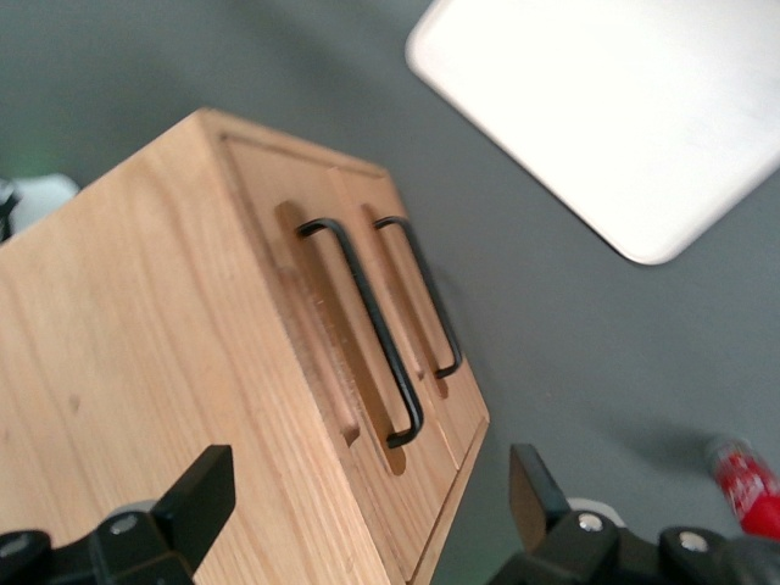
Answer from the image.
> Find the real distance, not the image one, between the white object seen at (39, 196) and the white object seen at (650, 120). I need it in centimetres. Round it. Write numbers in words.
eighty-four centimetres
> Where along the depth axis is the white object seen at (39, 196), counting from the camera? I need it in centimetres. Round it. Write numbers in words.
seventy-one centimetres
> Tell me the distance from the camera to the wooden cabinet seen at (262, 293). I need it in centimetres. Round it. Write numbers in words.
twenty-seven centimetres
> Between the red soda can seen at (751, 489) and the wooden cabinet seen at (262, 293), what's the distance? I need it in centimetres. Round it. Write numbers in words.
forty-nine centimetres
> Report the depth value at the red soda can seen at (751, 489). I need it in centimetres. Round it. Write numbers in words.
forty-four centimetres
